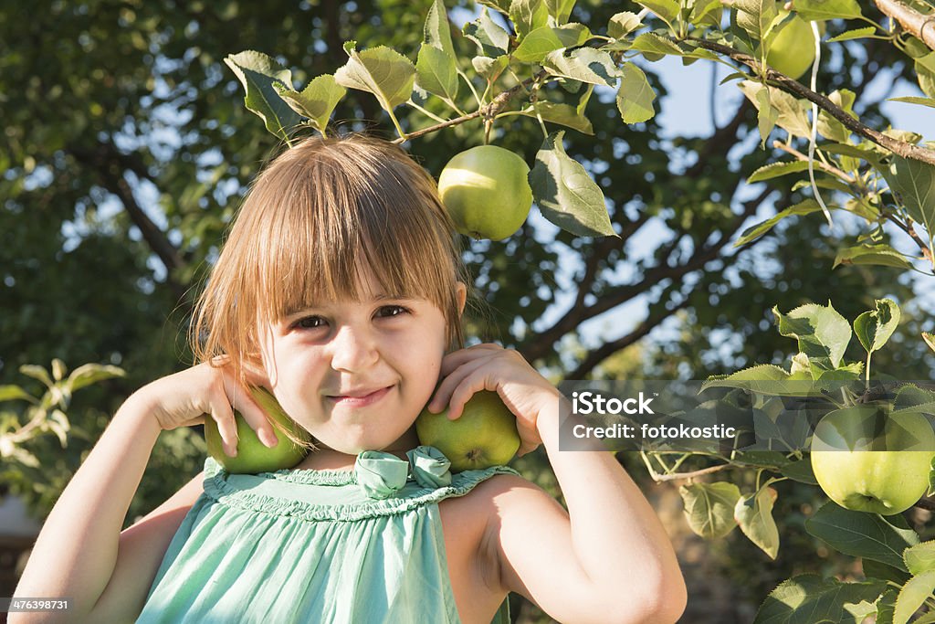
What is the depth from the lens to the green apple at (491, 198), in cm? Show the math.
Edges: (487, 145), (487, 240)
Physical span across the line of sight ≈ 6.2 cm
Span in the image = 240 - 145 = 95 px
Focal length ≈ 2230 px
Distance = focal length × physical span / span in the image = 2230 × 6.2 / 95 = 145.5 cm
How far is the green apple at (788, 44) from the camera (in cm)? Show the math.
Edges: (794, 16), (794, 79)
Physical span across the line of sight ≈ 4.3 cm
Span in the image = 79 - 16 = 63 px
Distance = focal length × physical span / span in the image = 2230 × 4.3 / 63 = 152.2 cm
